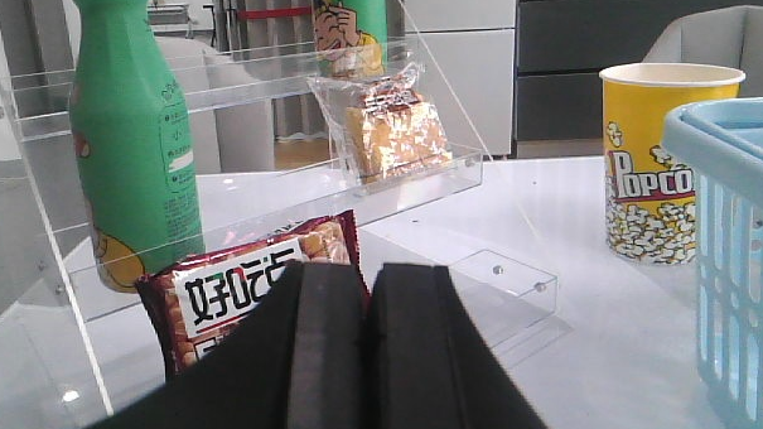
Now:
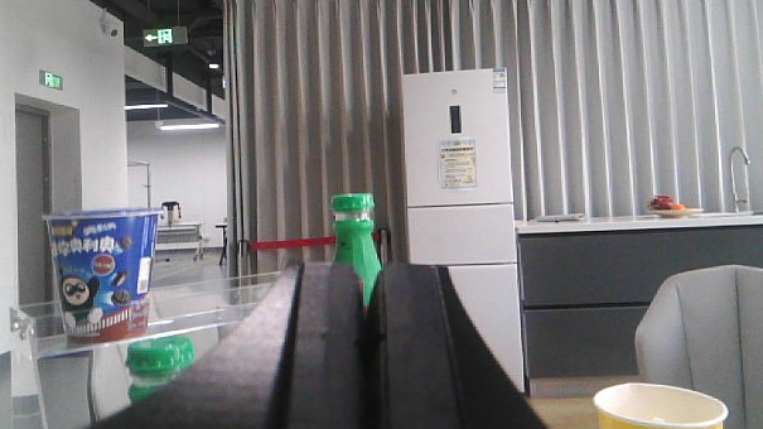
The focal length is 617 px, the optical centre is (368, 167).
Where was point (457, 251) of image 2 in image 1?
[454, 16]
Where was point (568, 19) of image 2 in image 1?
out of view
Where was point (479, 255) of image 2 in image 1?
[477, 20]
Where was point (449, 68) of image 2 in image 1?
out of view
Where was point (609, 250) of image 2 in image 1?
[612, 13]
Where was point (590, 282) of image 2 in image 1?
[588, 46]
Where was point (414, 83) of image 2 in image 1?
out of view
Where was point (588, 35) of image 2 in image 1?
out of view
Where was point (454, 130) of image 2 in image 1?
out of view
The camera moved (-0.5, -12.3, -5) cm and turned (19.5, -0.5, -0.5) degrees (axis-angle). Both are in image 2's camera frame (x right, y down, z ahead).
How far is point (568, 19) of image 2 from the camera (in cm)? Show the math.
Match in image 1: out of view, so can't triangulate
Estimated depth ≈ 454.7 cm
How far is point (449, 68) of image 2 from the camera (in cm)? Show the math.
Match in image 1: out of view, so can't triangulate
Estimated depth ≈ 459.5 cm
